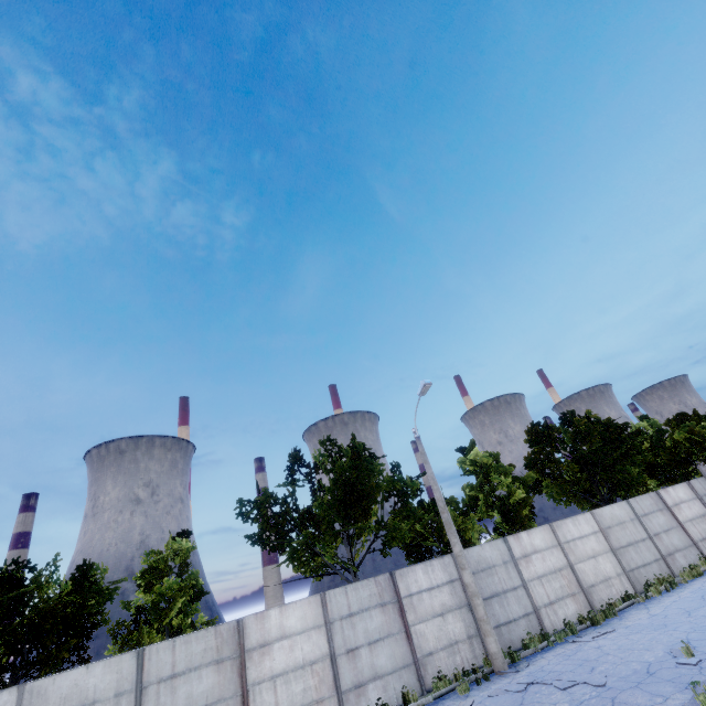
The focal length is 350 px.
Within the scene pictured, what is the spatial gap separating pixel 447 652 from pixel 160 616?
1203 cm

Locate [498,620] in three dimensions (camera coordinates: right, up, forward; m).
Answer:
(5.82, -10.73, 14.16)

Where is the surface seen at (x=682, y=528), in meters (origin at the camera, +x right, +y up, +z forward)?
(18.12, -9.68, 19.42)

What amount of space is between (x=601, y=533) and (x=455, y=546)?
30.8 feet

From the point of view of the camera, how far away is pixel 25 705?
9.60m

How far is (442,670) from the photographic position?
41.7 feet

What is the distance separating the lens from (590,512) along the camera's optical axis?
720 inches

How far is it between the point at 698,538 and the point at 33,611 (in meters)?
30.8

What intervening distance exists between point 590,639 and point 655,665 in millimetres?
3878

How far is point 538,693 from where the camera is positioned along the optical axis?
986 centimetres

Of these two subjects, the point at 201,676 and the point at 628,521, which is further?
the point at 628,521

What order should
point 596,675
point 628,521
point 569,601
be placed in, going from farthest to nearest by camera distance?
point 628,521 → point 569,601 → point 596,675

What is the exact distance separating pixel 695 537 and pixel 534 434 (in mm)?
9752

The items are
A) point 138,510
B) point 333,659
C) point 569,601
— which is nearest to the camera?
point 333,659

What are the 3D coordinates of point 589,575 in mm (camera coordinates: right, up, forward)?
(10934, -10272, 16312)

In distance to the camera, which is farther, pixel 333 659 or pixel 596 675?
pixel 333 659

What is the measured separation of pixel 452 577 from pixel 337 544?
6814 mm

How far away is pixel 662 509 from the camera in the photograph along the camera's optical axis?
1992 cm

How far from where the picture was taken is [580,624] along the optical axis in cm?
1413

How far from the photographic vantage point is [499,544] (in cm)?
1598

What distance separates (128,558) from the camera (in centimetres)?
6944

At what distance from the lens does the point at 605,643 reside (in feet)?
39.2
